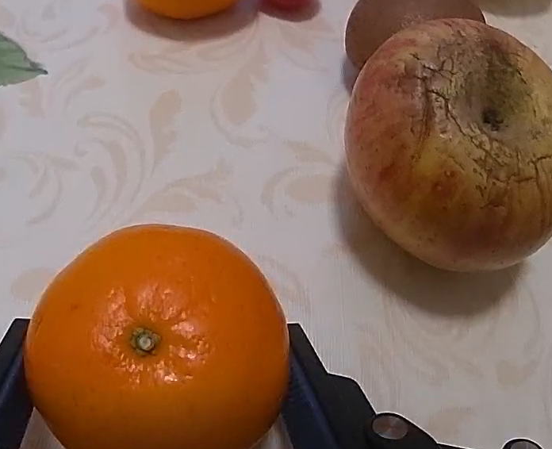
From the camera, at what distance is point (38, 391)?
8.2 centimetres

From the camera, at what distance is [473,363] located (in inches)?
5.37

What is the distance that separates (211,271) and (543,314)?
4.79 inches

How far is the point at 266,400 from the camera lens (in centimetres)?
9.1

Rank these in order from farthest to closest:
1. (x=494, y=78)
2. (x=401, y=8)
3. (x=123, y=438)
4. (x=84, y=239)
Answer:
(x=401, y=8), (x=84, y=239), (x=494, y=78), (x=123, y=438)

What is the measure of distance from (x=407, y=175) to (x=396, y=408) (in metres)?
0.063

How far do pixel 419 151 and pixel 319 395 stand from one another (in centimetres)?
5.9

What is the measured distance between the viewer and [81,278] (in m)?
0.088

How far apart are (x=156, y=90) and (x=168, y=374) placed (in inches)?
4.71

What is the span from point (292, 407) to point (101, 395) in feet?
0.136

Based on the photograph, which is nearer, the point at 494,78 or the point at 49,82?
the point at 494,78

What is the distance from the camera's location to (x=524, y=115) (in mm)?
112

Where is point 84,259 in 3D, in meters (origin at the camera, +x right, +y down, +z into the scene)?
(-0.039, 0.007, 0.094)

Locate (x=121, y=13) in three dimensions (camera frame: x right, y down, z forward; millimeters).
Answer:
(-64, -92, 190)

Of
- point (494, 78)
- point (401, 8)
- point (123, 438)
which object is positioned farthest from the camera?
point (401, 8)

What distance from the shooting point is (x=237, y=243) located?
14.4cm

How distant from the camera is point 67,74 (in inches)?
6.63

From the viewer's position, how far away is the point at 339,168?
164 mm

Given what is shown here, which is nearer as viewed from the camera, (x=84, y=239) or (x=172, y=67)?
(x=84, y=239)

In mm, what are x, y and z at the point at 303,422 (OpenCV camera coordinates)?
(7, 39, 92)

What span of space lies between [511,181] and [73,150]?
13.3 centimetres

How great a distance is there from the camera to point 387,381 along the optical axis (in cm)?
13.0
